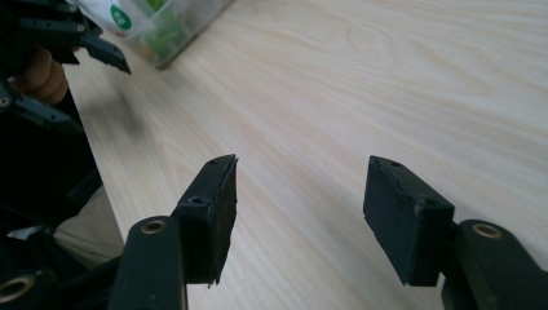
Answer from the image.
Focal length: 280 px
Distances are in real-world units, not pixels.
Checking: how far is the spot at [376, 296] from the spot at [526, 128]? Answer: 11.3 cm.
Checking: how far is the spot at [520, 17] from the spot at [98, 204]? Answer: 48.5 cm.
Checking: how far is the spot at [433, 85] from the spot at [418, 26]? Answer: 5.9 cm.
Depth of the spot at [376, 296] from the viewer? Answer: 13.2 cm.
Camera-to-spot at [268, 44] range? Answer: 27.1 cm.
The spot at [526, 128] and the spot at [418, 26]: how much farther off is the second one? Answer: 6.3 cm.
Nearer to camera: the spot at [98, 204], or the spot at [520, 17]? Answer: The spot at [520, 17].
